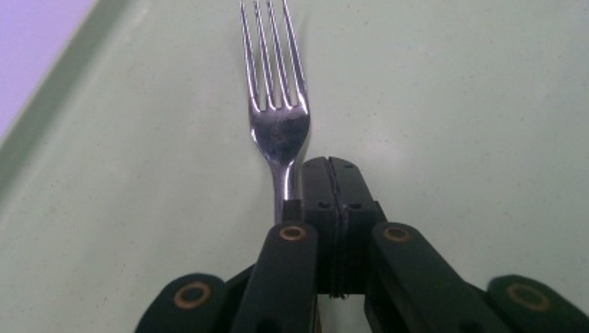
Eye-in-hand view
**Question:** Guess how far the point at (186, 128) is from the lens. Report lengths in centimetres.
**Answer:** 13.1 cm

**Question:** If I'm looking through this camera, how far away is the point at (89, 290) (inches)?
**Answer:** 4.6 in

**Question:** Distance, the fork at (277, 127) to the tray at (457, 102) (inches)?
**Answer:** 2.8 in

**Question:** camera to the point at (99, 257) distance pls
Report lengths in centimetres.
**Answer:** 12.1 cm

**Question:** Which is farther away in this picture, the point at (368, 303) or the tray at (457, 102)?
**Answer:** the tray at (457, 102)

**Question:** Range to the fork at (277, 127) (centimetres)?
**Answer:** 12.5 cm

